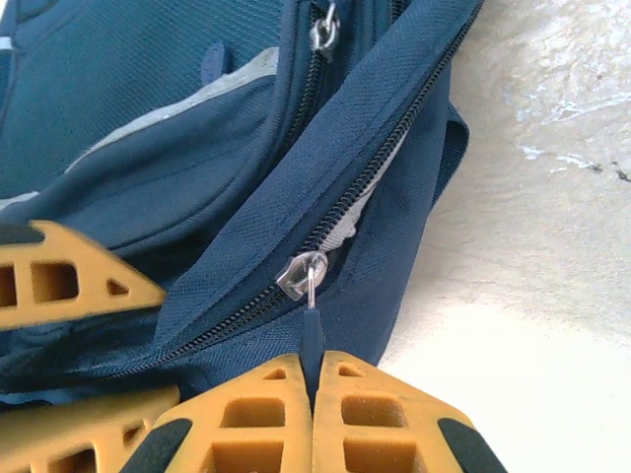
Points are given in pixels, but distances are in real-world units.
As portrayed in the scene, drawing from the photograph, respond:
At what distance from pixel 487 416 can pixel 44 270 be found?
0.166 m

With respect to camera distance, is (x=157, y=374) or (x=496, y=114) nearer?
(x=157, y=374)

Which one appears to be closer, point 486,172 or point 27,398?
point 27,398

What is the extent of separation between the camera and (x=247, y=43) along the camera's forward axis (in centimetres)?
13.6

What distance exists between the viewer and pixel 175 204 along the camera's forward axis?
0.437 feet

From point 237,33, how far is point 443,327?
0.479ft

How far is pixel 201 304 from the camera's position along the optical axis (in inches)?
3.75

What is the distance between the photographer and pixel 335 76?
0.119m

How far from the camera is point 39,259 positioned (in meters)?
0.095

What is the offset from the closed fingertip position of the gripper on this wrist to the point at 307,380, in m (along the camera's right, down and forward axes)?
(-0.002, -0.004, -0.015)

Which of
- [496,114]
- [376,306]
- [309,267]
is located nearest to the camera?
[309,267]

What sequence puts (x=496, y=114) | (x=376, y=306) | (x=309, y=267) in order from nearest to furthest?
(x=309, y=267)
(x=376, y=306)
(x=496, y=114)

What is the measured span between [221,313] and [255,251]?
1.8 cm

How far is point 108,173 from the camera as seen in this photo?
0.518 ft

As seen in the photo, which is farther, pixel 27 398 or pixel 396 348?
pixel 396 348

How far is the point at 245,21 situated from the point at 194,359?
0.117 m

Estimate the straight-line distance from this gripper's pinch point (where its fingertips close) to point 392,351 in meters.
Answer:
0.095

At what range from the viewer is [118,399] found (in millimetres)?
110

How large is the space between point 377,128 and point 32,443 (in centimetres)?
11.1

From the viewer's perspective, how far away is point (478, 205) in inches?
6.84

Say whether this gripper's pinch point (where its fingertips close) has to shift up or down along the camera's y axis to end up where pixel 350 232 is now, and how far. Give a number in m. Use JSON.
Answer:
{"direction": "up", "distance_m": 0.034}

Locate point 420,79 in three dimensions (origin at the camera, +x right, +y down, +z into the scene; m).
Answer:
(0.027, -0.039, 0.096)

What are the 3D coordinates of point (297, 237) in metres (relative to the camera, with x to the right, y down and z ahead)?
(-0.004, 0.001, 0.092)

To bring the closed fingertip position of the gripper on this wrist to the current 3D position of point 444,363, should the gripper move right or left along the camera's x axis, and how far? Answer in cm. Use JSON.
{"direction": "right", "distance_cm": 5.6}

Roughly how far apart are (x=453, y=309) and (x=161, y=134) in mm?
140

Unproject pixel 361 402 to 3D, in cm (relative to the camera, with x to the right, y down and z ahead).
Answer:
(0.9, 3.1, 7.2)

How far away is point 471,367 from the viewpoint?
163mm
